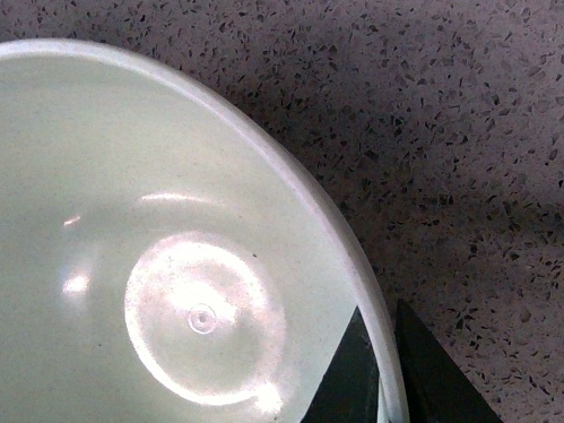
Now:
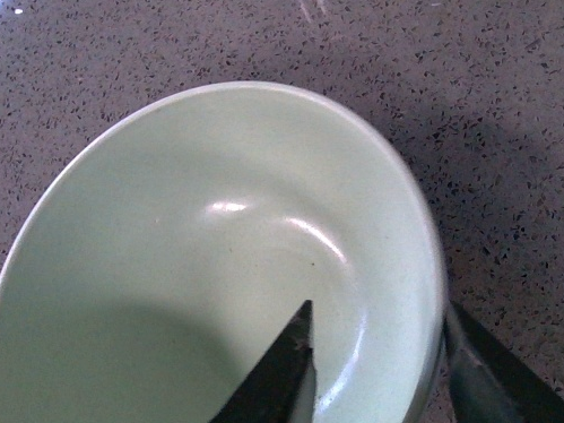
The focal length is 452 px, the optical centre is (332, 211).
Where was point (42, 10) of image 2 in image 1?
out of view
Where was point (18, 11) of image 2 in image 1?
out of view
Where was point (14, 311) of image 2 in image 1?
out of view
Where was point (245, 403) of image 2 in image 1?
on the gripper
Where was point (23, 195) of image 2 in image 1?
out of view
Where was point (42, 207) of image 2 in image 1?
out of view
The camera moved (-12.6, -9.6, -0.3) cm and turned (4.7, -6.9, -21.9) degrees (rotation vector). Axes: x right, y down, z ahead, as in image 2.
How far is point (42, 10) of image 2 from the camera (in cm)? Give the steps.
Same point in image 1: out of view, so can't triangulate
Estimated depth ~ 25.7 cm
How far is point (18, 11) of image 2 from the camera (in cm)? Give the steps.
Same point in image 1: out of view, so can't triangulate
Estimated depth ~ 26.2 cm
